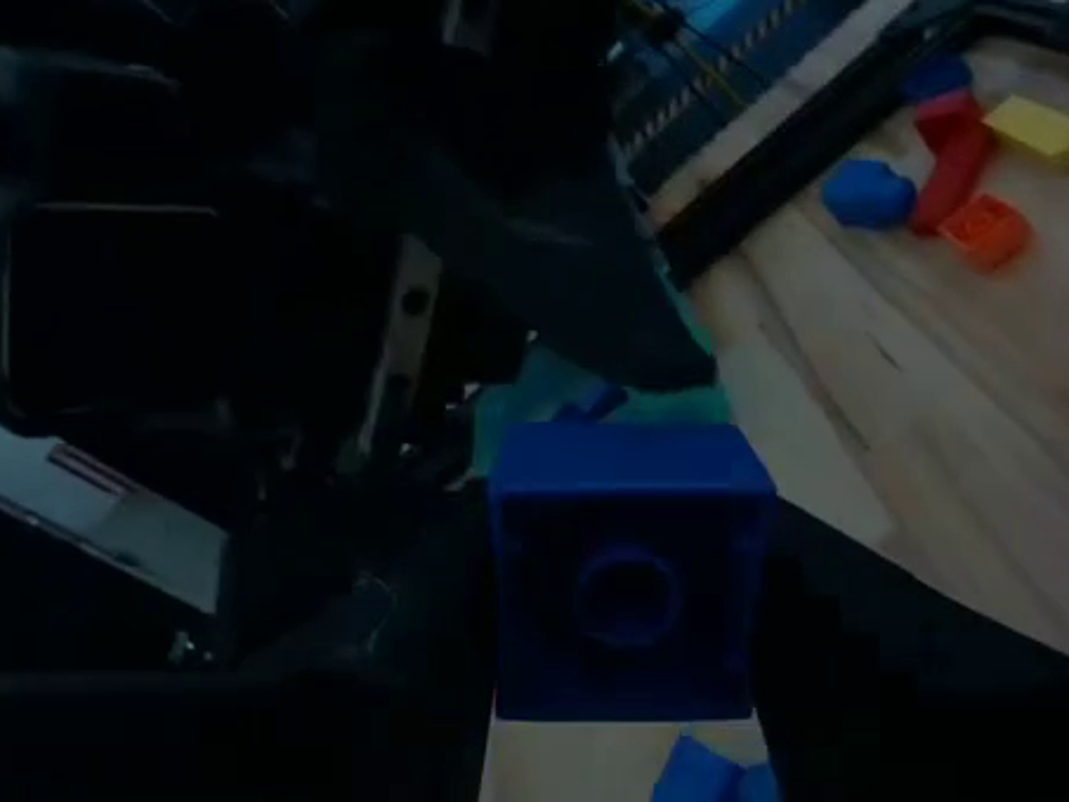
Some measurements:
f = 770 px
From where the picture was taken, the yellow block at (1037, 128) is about 43.4 cm away.
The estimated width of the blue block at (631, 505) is 3.0 cm.
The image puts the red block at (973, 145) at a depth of 46.6 cm.
